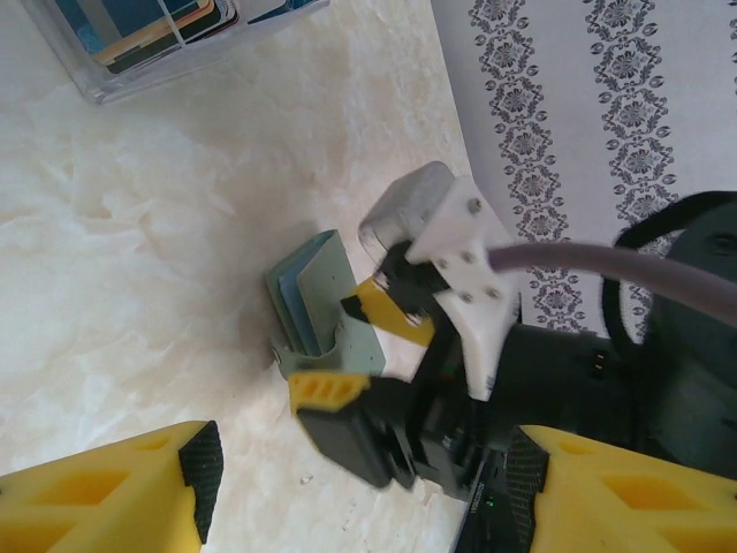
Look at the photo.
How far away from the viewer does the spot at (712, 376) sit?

approximately 10.4 cm

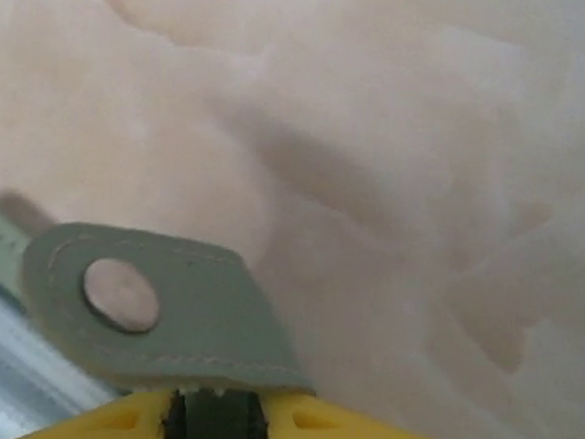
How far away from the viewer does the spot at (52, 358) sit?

approximately 9.9 cm

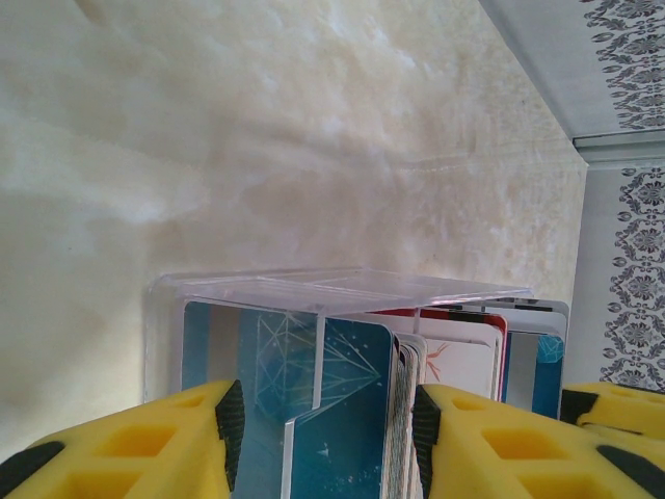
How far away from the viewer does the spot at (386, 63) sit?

approximately 17.9 cm

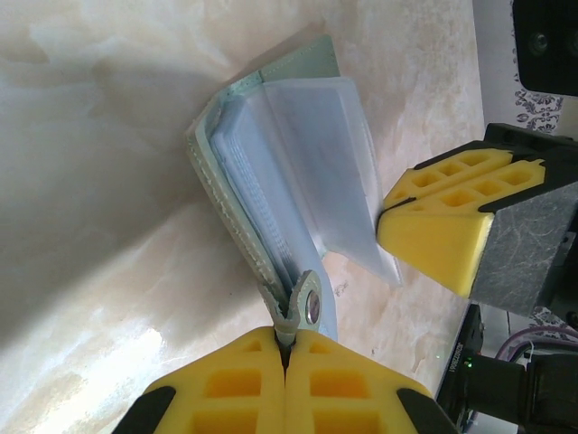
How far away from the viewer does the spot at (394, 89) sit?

approximately 27.6 cm

